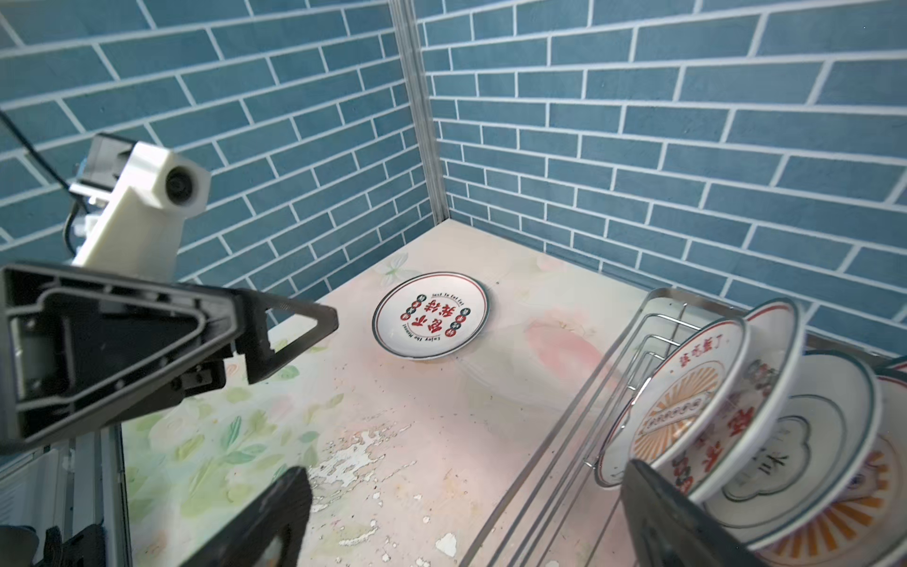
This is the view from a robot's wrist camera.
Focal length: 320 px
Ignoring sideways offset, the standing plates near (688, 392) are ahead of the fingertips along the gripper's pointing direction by 125 mm.
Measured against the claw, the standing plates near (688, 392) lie right.
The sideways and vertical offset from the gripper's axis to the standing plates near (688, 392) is 177 mm right and 84 mm down.
